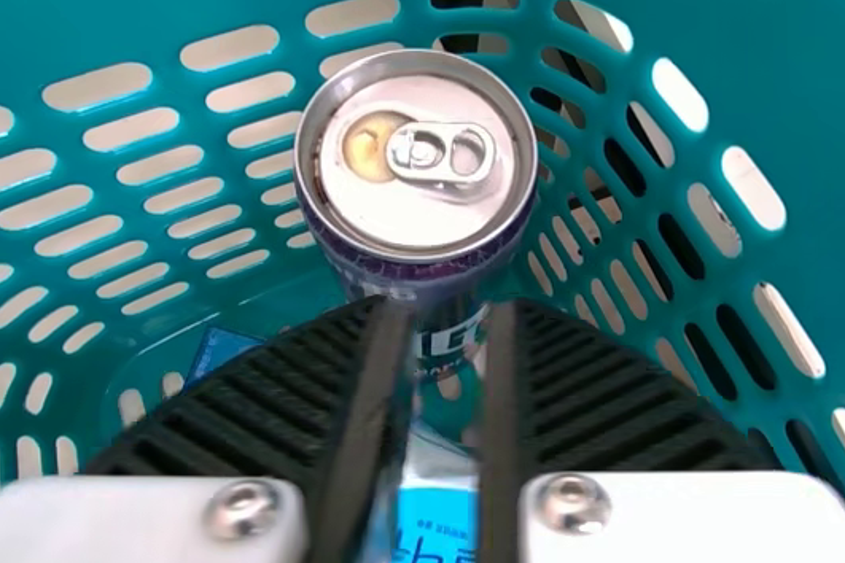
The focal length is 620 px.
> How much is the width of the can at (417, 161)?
roughly 0.056 m
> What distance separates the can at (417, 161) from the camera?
roughly 0.140 m
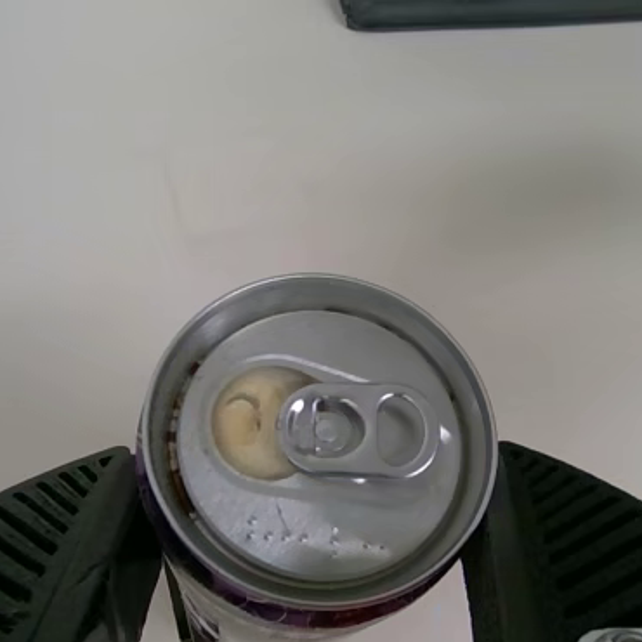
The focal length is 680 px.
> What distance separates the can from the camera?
roughly 0.108 m
